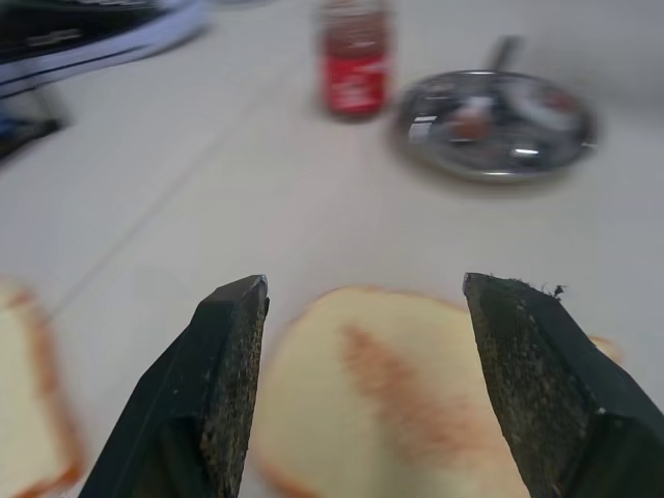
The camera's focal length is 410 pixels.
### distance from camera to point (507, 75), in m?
Roughly 0.317 meters.

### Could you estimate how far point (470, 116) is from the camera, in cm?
Roughly 31.7 centimeters.

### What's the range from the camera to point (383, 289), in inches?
Roughly 8.5 inches.

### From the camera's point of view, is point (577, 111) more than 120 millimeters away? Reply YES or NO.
YES.

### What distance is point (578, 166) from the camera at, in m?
Roughly 0.283 meters.

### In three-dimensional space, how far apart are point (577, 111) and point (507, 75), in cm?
Roughly 6.1 centimeters.

